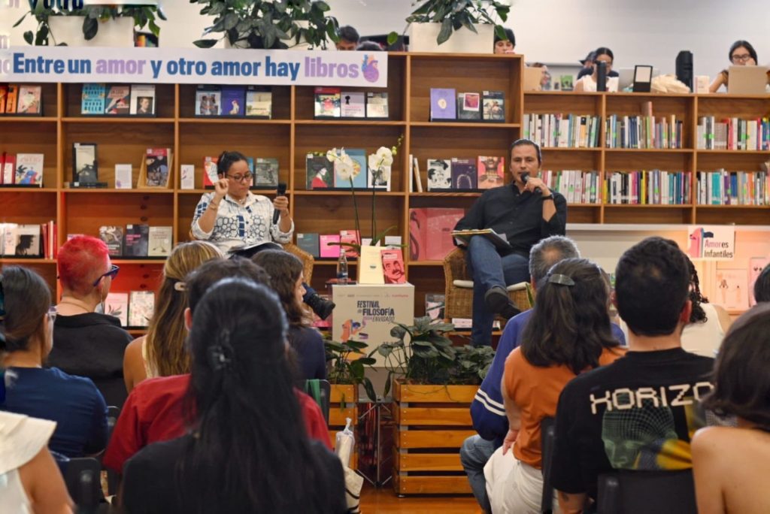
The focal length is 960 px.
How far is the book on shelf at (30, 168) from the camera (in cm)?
655.5
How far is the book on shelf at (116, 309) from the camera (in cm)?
656.6
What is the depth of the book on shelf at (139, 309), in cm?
655.1
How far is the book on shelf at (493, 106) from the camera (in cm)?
669.1
